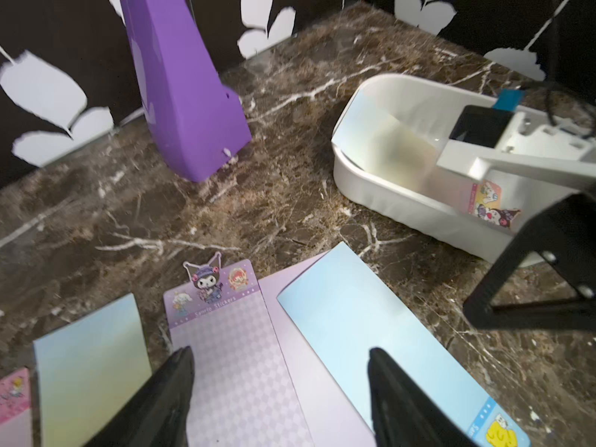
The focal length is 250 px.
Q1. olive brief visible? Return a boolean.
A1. False

